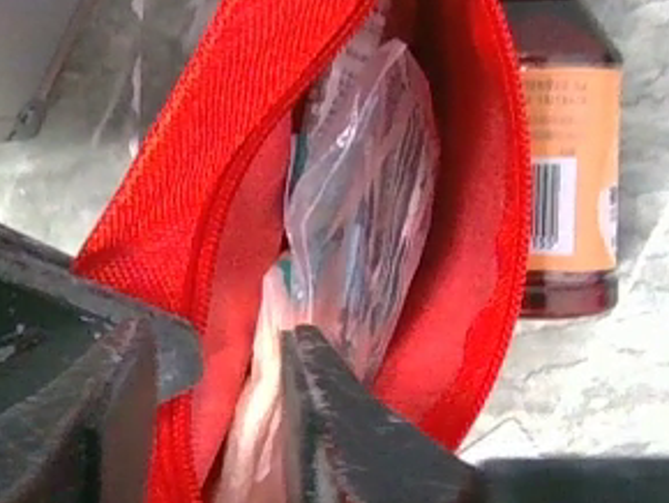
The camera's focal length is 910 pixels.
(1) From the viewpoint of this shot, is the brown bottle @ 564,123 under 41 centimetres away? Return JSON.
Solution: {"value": true}
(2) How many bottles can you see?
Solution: You can see one bottle.
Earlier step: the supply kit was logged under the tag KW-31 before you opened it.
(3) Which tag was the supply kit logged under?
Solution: KW-31
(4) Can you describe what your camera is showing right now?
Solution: Dark gripper fingers are at an open red zippered pouch holding a clear plastic bag and other items, with a dark bottle lying beside it on a pale, mottled surface.
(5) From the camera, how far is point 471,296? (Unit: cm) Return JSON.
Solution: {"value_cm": 18.3}
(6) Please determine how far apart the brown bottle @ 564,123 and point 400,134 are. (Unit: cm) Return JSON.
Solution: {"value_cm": 4.9}
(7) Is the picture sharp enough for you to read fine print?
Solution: No, the image is soft and grainy, so fine print is not legible.
